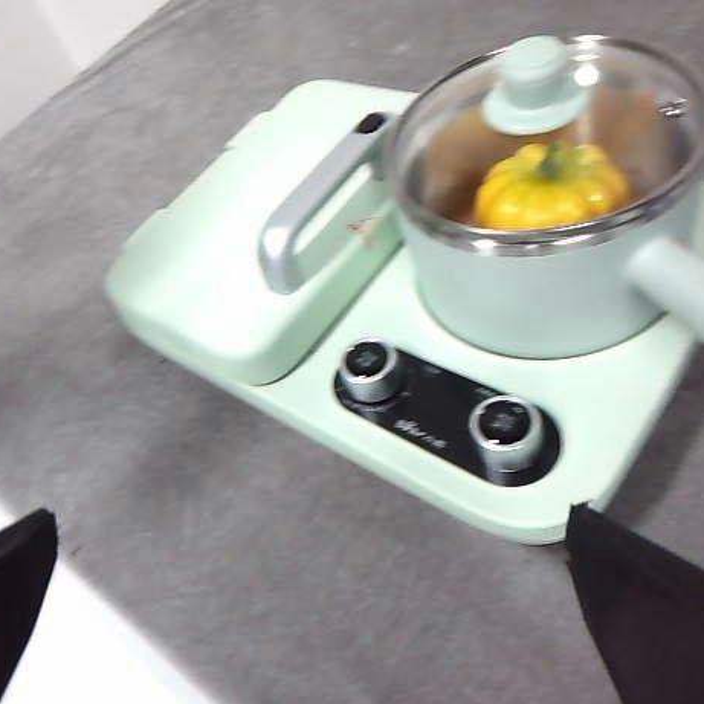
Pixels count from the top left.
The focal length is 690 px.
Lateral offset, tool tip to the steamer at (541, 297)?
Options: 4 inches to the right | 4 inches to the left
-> 4 inches to the right
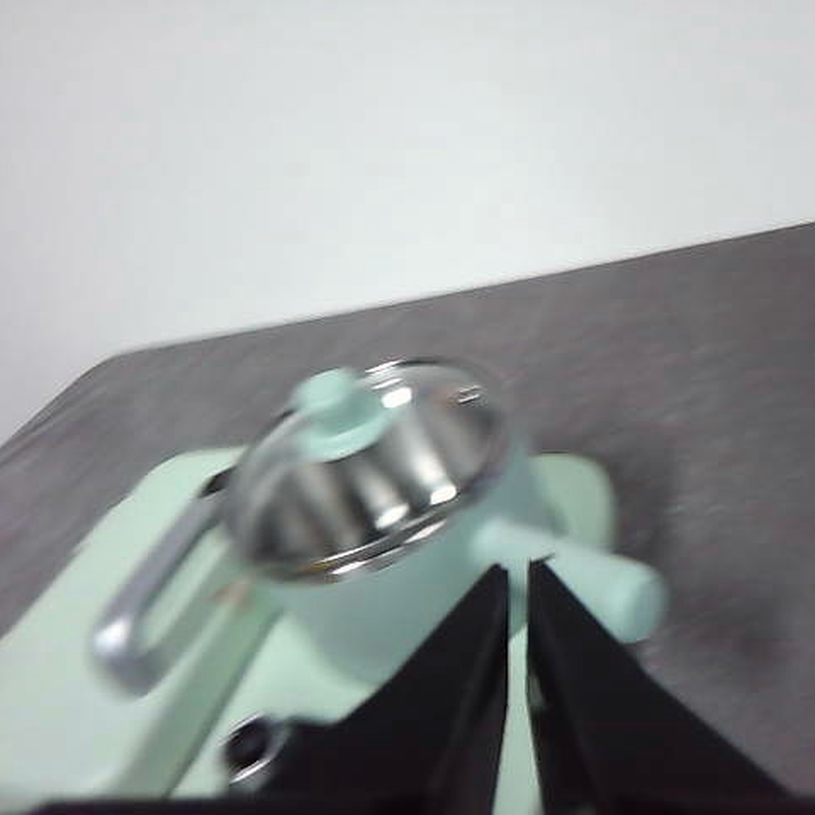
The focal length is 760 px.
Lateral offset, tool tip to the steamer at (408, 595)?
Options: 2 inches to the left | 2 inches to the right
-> 2 inches to the left
